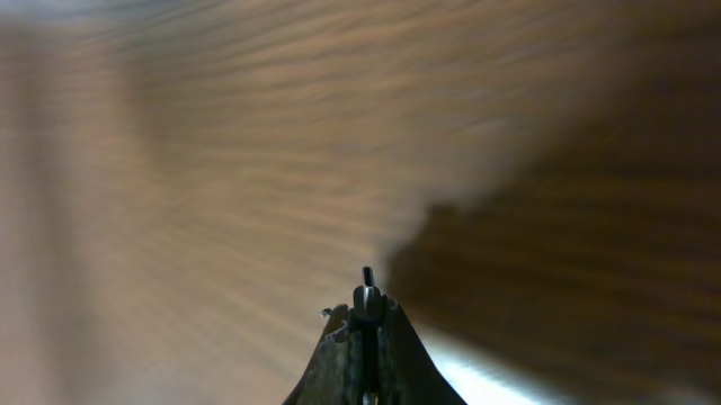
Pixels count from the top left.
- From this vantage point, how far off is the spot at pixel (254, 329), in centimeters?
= 15.0
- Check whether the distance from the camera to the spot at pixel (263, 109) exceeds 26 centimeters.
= No.
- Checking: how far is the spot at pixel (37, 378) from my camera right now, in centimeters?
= 40.4
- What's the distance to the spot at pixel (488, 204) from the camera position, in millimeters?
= 87
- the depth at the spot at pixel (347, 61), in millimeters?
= 106
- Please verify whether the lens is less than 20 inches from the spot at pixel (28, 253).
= Yes.
